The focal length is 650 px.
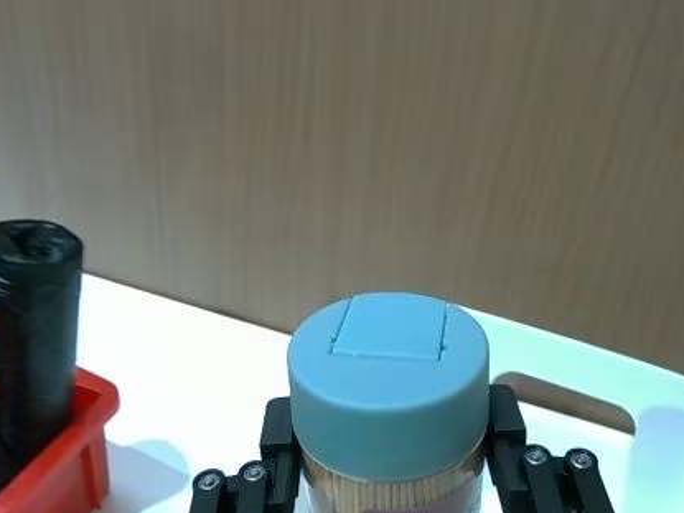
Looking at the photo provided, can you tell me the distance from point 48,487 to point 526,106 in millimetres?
320

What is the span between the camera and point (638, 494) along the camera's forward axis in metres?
0.35

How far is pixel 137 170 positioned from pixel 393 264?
8.14 inches

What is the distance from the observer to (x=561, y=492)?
0.442ft

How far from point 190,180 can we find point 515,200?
9.26 inches

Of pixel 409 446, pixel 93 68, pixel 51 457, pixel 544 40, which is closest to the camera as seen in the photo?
pixel 409 446

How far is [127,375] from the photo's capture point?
469 millimetres

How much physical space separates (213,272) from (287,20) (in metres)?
0.21

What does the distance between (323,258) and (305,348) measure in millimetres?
326

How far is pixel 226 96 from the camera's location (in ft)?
1.43

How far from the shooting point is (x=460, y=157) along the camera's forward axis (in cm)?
39.7

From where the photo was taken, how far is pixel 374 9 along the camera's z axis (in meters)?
0.37

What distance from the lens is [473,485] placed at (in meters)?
0.15

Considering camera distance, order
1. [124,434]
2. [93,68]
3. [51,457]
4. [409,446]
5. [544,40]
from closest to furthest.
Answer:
[409,446] → [51,457] → [544,40] → [124,434] → [93,68]

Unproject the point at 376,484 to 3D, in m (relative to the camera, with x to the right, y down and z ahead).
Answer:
(0.007, 0.046, 0.136)

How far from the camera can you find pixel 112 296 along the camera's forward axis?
0.54 meters

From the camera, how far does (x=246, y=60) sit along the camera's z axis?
16.46 inches

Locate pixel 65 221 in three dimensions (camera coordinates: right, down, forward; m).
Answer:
(-0.229, -0.029, 0.548)

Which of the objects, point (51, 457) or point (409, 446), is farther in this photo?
point (51, 457)

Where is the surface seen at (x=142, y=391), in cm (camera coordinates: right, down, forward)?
(-13.5, 9.2, 45.6)

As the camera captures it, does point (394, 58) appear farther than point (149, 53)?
No

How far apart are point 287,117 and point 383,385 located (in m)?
0.32

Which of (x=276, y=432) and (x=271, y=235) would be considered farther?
(x=271, y=235)
